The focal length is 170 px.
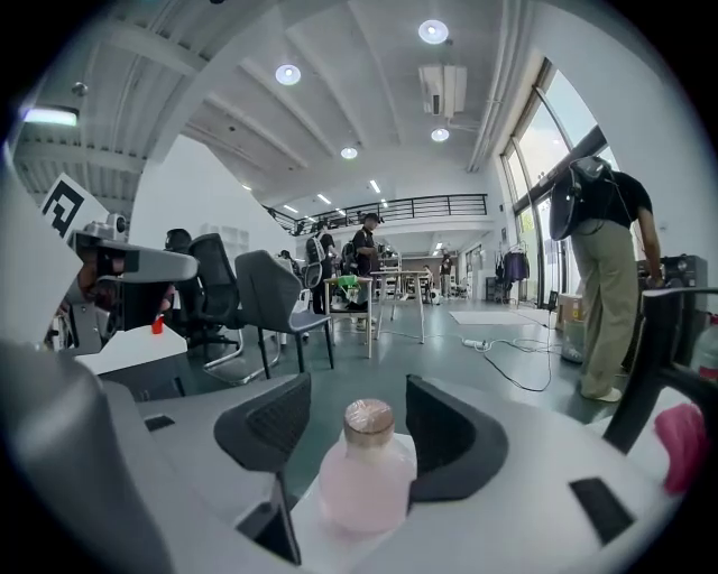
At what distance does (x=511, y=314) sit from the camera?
8.648 feet

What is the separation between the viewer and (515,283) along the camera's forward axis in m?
3.808

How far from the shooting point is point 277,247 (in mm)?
4310

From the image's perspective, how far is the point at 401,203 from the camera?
5.869 metres

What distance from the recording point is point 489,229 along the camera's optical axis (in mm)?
4835

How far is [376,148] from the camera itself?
549.0 cm

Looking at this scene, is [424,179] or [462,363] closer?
[462,363]

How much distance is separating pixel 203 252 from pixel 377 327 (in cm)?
178.6

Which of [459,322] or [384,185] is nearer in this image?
[459,322]

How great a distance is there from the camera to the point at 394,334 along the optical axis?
2070 mm

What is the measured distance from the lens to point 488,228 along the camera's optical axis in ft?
15.882

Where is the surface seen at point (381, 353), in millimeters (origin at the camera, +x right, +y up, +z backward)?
(213, -601, -1524)

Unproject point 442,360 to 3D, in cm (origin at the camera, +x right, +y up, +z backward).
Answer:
(70.8, -60.2, -129.4)

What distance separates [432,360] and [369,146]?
7.359 metres

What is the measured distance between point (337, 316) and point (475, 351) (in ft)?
4.410

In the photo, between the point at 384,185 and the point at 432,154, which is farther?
the point at 384,185

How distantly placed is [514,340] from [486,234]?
18.003 feet

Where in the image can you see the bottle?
(362, 477)
